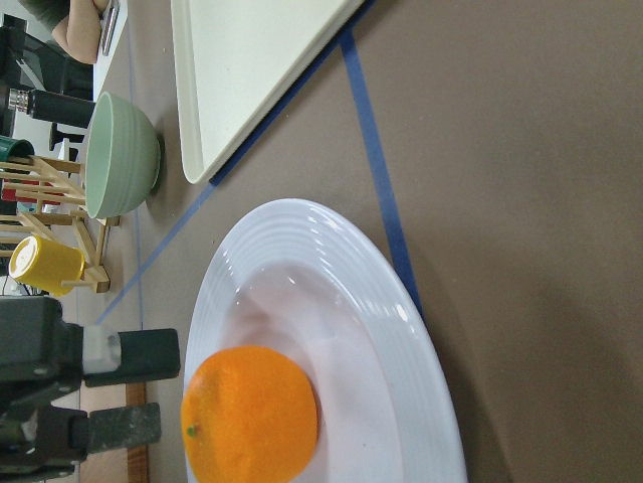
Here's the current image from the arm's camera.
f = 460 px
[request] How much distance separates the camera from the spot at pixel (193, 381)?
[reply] ~0.227 meters
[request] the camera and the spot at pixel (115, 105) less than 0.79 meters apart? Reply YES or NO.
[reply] YES
